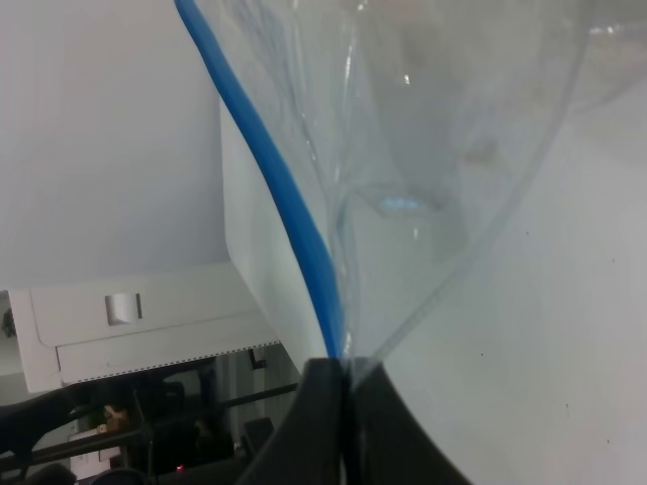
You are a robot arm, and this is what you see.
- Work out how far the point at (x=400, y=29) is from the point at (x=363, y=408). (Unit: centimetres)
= 26.8
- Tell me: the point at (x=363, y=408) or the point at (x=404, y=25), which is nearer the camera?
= point at (x=363, y=408)
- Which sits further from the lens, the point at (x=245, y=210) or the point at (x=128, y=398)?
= point at (x=128, y=398)
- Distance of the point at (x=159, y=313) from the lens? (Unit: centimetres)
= 122.0
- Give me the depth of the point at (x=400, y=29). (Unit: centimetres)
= 32.2
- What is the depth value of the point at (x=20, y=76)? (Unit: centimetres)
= 60.3
